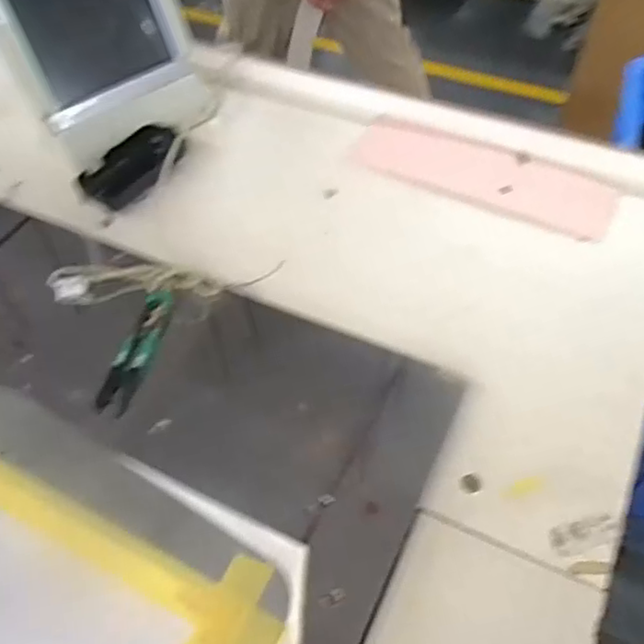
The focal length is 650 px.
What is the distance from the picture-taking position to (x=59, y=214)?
57.3cm

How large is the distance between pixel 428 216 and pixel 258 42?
1.025 m

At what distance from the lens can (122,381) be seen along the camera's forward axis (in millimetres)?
445

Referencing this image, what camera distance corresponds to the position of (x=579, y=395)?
45.2 cm

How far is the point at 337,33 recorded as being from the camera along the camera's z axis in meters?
1.408

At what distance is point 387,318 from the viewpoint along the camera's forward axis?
0.508 meters

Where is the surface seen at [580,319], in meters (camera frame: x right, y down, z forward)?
(0.197, -0.002, 0.492)

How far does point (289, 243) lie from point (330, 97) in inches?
8.52

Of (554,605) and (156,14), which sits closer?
(554,605)

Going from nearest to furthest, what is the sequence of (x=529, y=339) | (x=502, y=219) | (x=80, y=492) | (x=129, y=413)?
(x=80, y=492) → (x=129, y=413) → (x=529, y=339) → (x=502, y=219)

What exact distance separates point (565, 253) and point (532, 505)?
22.5 cm

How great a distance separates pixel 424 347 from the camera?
1.610 feet

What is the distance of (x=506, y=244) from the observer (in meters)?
0.545

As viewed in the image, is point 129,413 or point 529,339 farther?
point 529,339

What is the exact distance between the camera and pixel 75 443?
41.5 centimetres

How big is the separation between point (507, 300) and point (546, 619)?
24.0 centimetres

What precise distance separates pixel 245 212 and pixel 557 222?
268 millimetres

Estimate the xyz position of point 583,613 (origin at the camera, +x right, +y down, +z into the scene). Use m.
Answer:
(0.146, 0.163, 0.361)

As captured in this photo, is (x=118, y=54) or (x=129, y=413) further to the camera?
(x=118, y=54)

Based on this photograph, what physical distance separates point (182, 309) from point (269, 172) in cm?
18.5

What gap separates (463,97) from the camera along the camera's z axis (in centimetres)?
211.2

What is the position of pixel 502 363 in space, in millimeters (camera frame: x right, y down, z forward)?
(134, 31, 478)

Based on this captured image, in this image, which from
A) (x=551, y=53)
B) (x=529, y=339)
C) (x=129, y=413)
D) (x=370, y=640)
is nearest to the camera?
(x=370, y=640)
